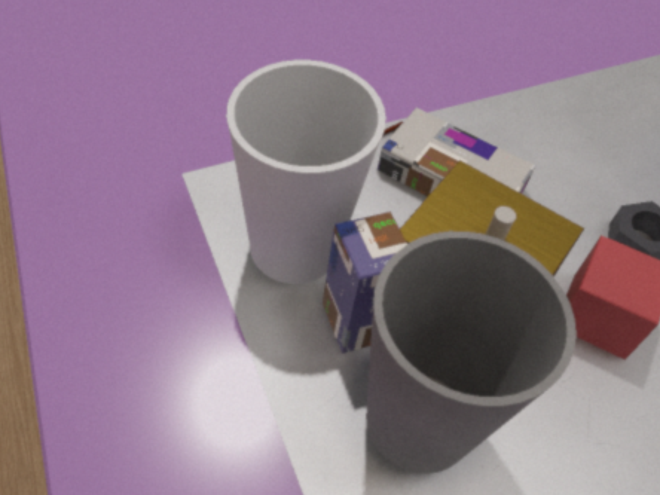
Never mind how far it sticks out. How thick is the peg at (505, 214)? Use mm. 9
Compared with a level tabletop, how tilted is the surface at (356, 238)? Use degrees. 0
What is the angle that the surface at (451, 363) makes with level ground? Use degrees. 84
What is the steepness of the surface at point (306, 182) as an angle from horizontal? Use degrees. 84
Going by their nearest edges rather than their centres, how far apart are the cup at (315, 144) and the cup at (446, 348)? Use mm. 44
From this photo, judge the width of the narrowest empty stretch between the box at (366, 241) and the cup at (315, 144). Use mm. 7
